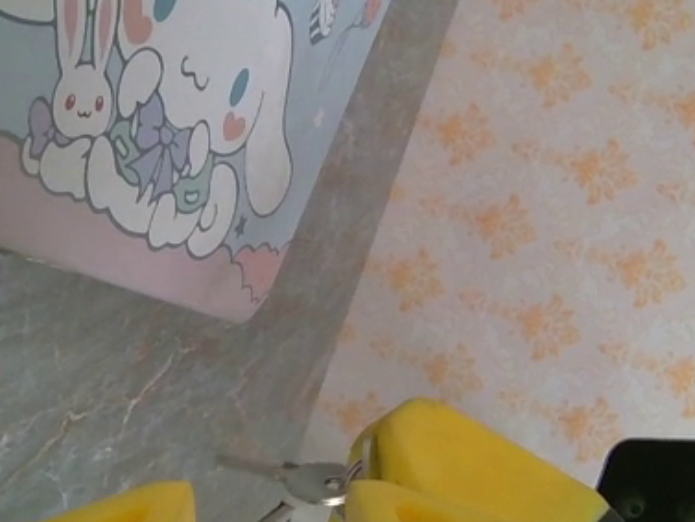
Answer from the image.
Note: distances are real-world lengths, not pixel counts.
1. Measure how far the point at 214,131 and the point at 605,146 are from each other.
577 mm
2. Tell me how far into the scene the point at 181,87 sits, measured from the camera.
125 mm
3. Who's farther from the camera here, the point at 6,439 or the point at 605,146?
the point at 605,146
